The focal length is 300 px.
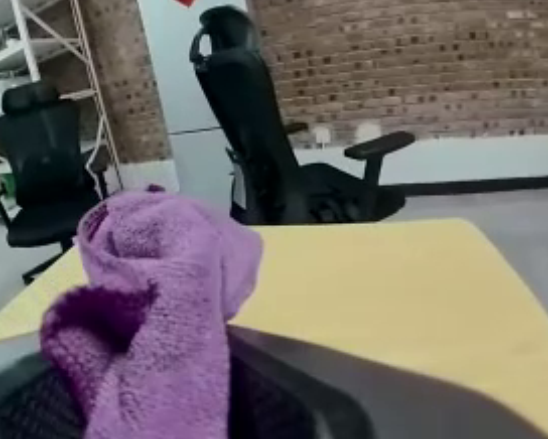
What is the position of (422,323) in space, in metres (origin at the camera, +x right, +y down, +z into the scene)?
(0.139, 0.095, 0.289)

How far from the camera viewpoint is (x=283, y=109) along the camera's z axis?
190.0cm

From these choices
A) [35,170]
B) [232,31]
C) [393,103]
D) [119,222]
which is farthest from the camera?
[393,103]

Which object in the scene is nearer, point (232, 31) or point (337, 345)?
point (337, 345)

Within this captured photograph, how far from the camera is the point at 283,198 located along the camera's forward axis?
962mm

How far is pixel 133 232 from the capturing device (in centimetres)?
9.4

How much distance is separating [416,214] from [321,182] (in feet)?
3.181

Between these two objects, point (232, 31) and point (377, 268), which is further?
point (232, 31)

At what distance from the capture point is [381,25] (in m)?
1.599

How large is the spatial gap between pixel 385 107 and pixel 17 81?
8.300 feet

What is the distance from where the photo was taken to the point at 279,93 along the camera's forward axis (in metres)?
1.851

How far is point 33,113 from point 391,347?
1.758 meters

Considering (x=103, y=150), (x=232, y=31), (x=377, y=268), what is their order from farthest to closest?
(x=103, y=150) → (x=232, y=31) → (x=377, y=268)

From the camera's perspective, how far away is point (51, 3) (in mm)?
1513

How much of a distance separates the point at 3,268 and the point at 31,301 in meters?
1.888

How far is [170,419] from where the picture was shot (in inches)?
2.66

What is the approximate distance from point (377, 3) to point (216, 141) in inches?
48.17

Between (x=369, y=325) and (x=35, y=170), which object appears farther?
(x=35, y=170)

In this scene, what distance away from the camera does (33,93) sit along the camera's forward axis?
1.192m

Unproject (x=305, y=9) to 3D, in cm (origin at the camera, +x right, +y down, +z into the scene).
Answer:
(25.9, -118.9, 159.1)

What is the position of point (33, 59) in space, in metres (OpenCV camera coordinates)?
(-1.350, -0.950, 1.233)

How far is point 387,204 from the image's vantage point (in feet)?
3.524

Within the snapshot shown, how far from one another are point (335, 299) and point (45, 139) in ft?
5.389
